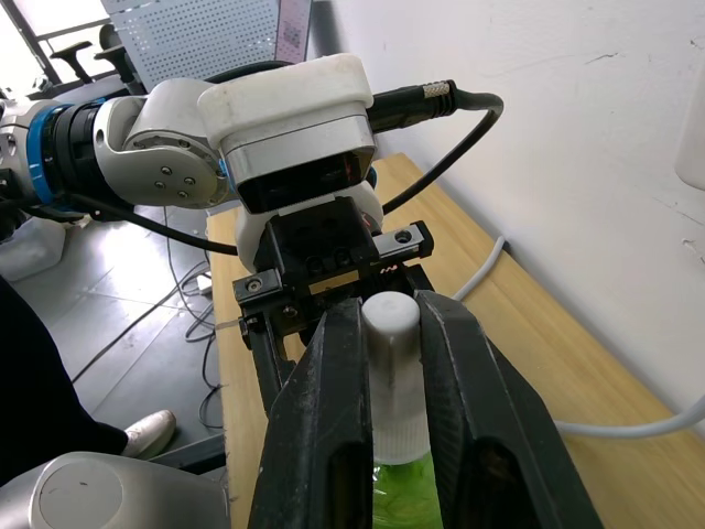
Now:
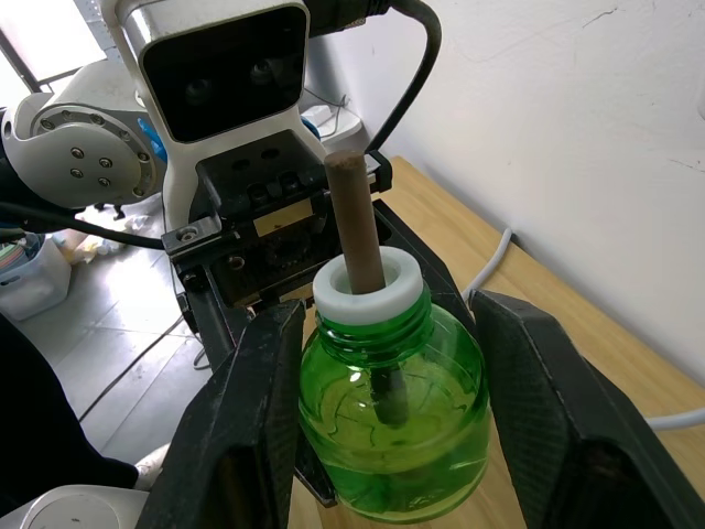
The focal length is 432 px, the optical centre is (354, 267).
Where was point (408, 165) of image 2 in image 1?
[408, 163]
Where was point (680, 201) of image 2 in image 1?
[658, 235]
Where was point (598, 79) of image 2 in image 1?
[595, 114]
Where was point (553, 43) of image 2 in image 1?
[557, 73]
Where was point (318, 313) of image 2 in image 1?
moved
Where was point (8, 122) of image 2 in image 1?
moved
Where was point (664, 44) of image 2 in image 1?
[656, 94]
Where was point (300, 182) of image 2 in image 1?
moved
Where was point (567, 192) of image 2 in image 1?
[559, 211]
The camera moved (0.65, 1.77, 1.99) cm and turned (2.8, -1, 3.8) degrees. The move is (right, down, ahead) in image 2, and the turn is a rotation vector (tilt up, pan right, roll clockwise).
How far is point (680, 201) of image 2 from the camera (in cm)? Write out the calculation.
In image 1: (658, 235)
Lens distortion: small
With the camera's turn undone = (658, 235) rotated by (-2.8, 1, -3.8) degrees = (666, 235)
Shift in y = 235 − 201 = 34 px
Pixels from centre = 235 − 267 = -32 px
Depth = (focal length × move down − pixels from centre × move ahead) / shift = (432 × 1.77 − (-32) × 1.99) / 34 = (764.64 − (-63.68)) / 34 = 828.32 / 34 = 24.4 cm
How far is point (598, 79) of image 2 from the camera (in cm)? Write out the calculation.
In image 1: (595, 114)
Lens distortion: small
With the camera's turn undone = (595, 114) rotated by (-2.8, 1, -3.8) degrees = (591, 120)
Shift in y = 120 − 79 = 41 px
Pixels from centre = 120 − 267 = -147 px
Depth = (focal length × move down − pixels from centre × move ahead) / shift = (432 × 1.77 − (-147) × 1.99) / 41 = (764.64 − (-292.53)) / 41 = 1057.17 / 41 = 25.8 cm
